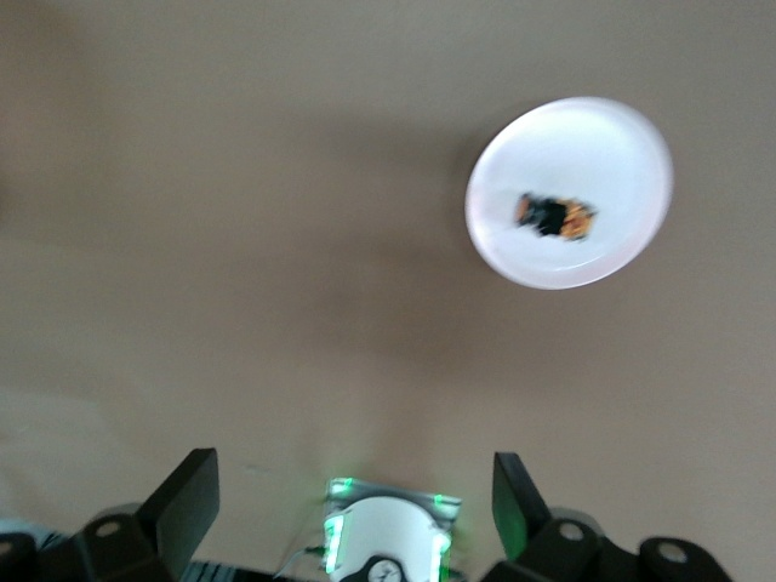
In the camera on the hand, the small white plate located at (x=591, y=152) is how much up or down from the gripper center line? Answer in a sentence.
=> Seen from the wrist camera, the small white plate located at (x=591, y=152) sits off the gripper axis vertically, at 15.9 centimetres up.
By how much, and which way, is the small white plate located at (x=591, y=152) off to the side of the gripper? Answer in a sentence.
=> Seen from the wrist camera, the small white plate located at (x=591, y=152) is offset from the fingertips by 20.2 centimetres to the right.
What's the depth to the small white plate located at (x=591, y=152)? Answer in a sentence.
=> The photo places the small white plate located at (x=591, y=152) at a depth of 44.0 centimetres.
